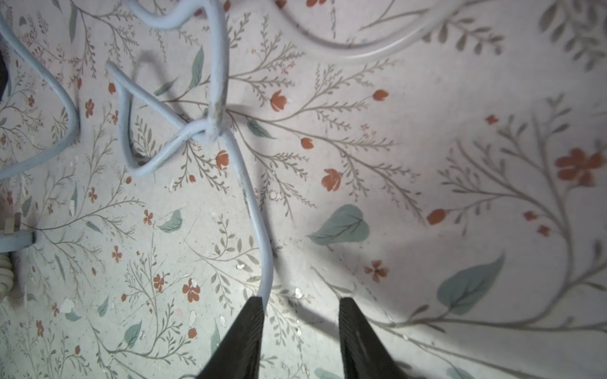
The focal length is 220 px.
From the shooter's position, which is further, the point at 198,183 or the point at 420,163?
the point at 198,183

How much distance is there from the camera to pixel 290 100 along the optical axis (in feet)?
0.42

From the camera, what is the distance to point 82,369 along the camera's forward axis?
8.53 inches

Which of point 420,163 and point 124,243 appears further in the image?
point 124,243

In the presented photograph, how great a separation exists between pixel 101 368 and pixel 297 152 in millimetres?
272

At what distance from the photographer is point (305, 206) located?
0.13 metres

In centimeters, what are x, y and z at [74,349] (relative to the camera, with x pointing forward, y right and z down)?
(22.2, -23.8, 15.5)

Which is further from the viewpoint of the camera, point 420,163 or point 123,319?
point 123,319

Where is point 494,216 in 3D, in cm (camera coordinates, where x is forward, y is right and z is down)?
(9.5, 8.2, 1.1)

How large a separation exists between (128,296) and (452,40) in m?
0.28

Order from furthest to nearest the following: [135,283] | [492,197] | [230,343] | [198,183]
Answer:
[135,283] > [198,183] > [492,197] > [230,343]

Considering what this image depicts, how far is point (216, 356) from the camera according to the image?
0.208 feet

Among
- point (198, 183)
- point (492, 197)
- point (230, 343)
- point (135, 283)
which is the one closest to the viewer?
point (230, 343)

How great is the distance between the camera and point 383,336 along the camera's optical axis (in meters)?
0.11

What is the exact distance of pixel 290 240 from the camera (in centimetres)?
13.0

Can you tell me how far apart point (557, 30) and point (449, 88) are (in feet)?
0.13

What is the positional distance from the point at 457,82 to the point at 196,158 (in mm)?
162

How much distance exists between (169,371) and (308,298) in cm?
13.9

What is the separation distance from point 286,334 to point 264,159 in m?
0.10

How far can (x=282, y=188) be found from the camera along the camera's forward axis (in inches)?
5.19

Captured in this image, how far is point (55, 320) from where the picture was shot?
0.24 meters

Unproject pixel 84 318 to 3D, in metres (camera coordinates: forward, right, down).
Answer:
(0.215, -0.220, 0.121)

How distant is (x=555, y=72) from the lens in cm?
8.7
